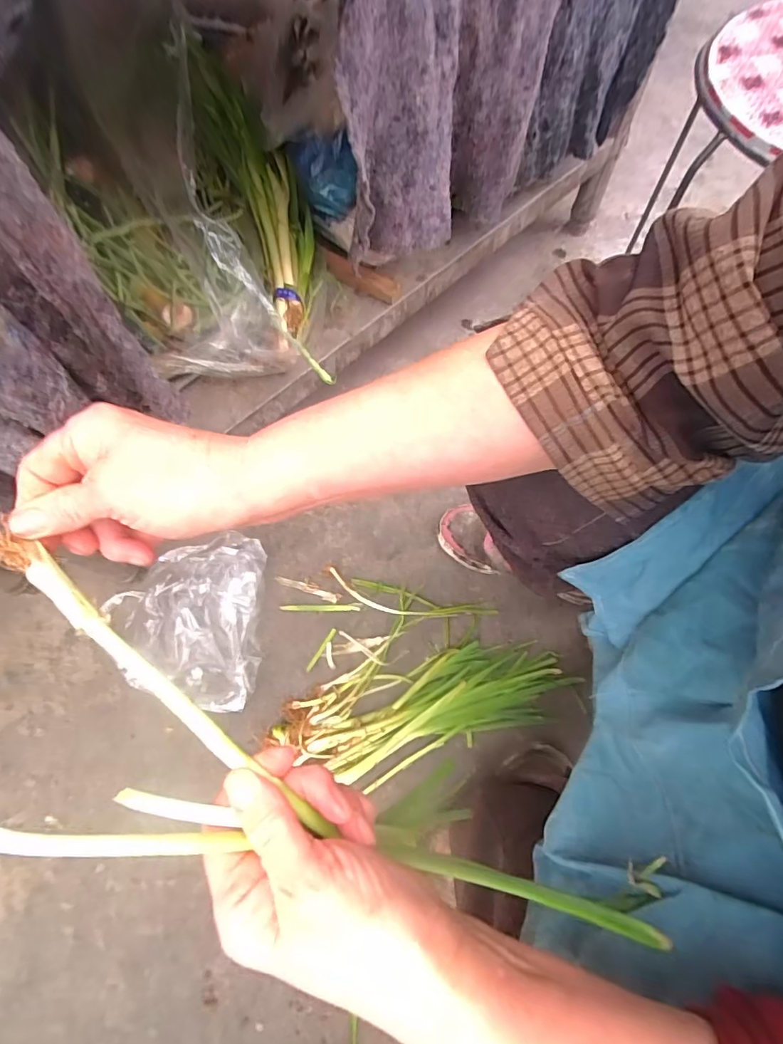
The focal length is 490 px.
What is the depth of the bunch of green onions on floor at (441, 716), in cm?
68.8
